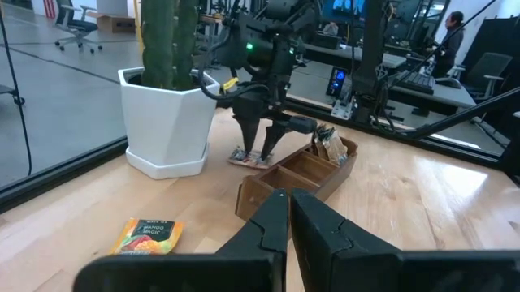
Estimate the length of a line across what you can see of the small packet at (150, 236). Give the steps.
Actual size ≈ 6.5 cm
Edges: (119, 236), (179, 236)
Size in pixels = 179 - 119 = 60 px
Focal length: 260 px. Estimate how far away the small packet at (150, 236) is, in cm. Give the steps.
Depth = focal length · actual size / size in pixels = 260 · 6.5 / 60 = 28.2 cm
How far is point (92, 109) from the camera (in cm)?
229.0
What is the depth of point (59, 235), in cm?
27.8
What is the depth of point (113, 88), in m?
2.815
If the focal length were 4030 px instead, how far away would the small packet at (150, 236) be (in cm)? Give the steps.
Depth = focal length · actual size / size in pixels = 4030 · 6.5 / 60 = 436.6 cm
